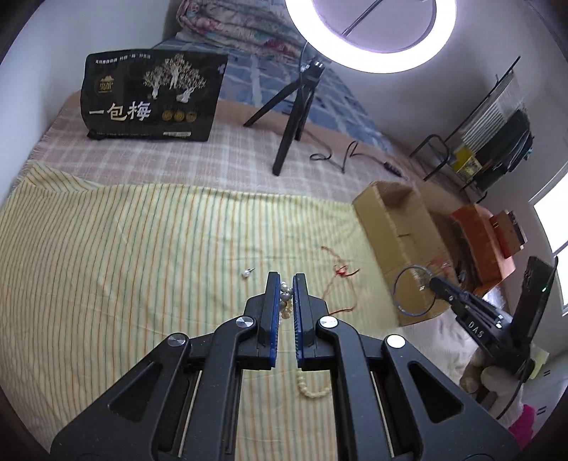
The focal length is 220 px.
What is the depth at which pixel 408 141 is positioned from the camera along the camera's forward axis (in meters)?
1.90

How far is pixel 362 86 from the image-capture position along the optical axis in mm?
1412

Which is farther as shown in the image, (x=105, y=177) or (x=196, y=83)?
(x=196, y=83)

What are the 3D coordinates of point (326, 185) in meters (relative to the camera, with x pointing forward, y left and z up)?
(0.404, -0.078, 0.072)

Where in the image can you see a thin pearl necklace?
[286,296]

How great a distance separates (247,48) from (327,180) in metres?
0.83

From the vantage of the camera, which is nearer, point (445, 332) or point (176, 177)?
point (176, 177)

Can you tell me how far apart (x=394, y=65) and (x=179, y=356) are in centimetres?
40.2

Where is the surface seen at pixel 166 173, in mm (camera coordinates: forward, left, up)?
(274, 168, 71)

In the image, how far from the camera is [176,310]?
19.6 centimetres

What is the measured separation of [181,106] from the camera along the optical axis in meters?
0.27

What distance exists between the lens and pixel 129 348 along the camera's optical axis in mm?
150

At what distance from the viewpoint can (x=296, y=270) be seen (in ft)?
0.92

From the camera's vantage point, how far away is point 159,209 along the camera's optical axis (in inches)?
9.50

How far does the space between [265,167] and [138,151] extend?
216 mm

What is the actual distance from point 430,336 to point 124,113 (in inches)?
26.10

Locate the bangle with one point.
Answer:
[412,294]

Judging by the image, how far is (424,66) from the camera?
1156 millimetres

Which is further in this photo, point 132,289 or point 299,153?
point 299,153
